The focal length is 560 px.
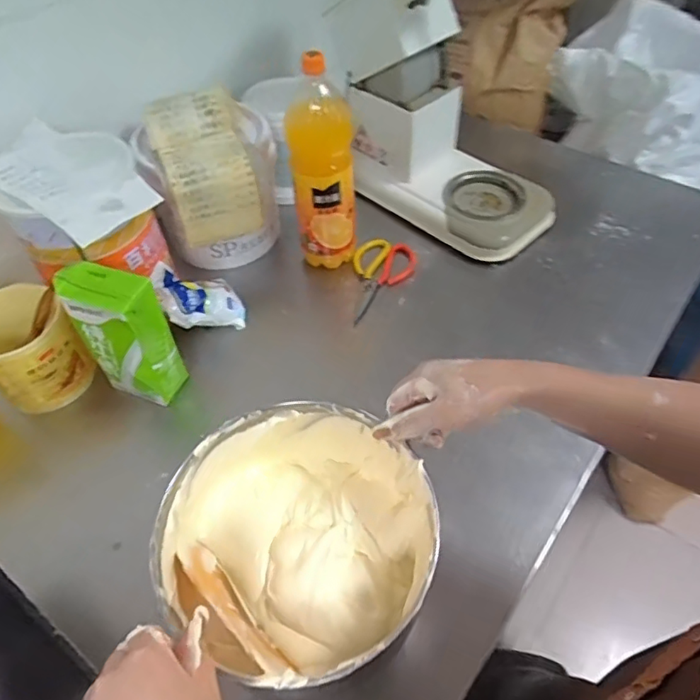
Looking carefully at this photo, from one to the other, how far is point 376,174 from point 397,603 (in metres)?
0.79

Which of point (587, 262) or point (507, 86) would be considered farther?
point (507, 86)

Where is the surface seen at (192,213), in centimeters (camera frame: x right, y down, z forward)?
(-22.8, -19.9, 81.4)

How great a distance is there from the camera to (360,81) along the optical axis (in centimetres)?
94.8

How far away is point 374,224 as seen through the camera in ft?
3.53

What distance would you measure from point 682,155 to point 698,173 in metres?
0.07

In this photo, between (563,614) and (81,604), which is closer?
(81,604)

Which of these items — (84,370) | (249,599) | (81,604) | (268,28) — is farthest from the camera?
(268,28)

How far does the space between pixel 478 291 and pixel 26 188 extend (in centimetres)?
66.1

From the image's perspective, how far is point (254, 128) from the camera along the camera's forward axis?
2.875 feet

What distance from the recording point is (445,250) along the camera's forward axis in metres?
0.96

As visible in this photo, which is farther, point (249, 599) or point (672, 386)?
point (249, 599)

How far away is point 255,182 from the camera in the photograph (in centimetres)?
81.2

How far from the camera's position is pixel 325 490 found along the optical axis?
0.55m

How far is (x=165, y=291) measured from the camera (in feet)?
2.60

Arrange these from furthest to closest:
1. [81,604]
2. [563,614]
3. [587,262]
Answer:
[563,614] > [587,262] > [81,604]

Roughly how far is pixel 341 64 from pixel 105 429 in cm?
70.6

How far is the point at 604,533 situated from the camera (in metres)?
1.48

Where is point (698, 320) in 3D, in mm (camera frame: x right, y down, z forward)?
(688, -58, 1100)

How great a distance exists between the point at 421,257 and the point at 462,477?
41.1 centimetres

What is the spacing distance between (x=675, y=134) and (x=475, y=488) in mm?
935

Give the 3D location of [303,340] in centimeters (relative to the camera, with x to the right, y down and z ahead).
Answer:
(-6.8, -1.4, 82.4)

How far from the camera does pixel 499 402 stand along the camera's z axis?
44.5cm
